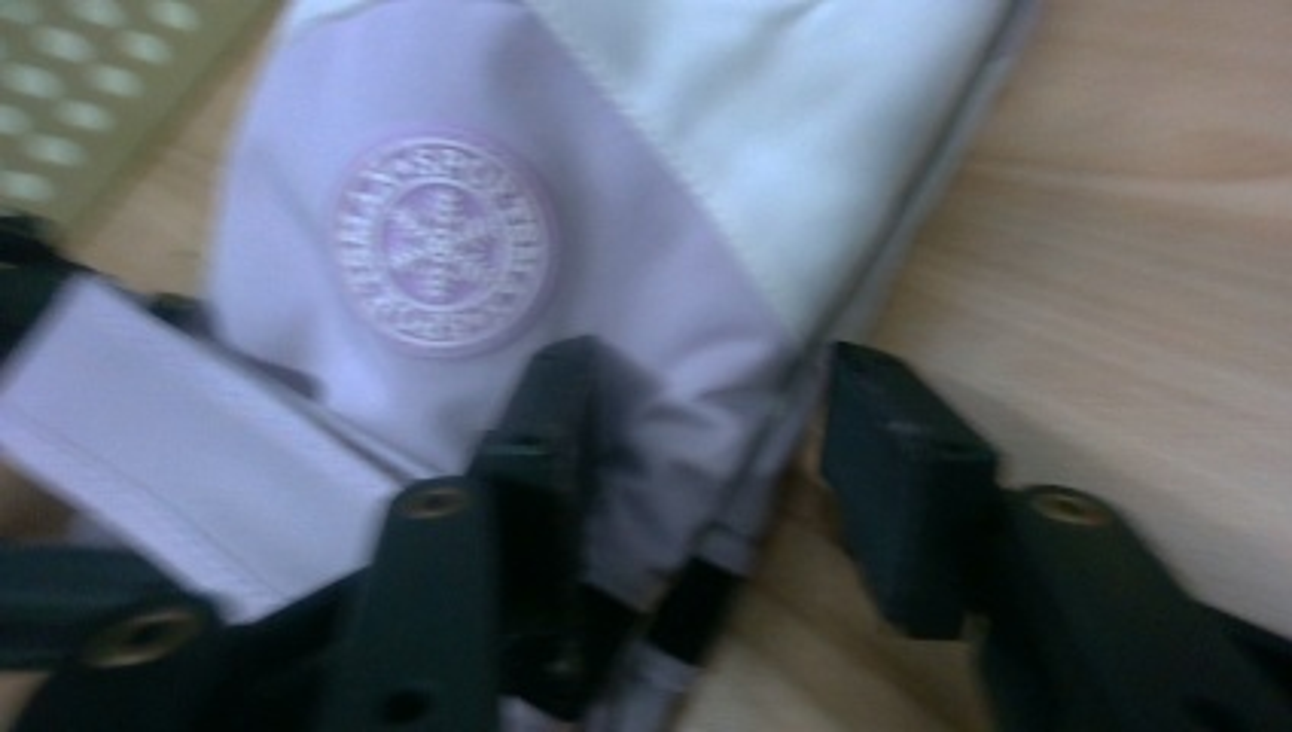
<question>will need to grip the round emblem, how wide is it
I need it in inches.</question>
<answer>1.3 inches</answer>
<question>Checking: how far is the round emblem from my camera right now? I need it in inches.</question>
<answer>3.8 inches</answer>
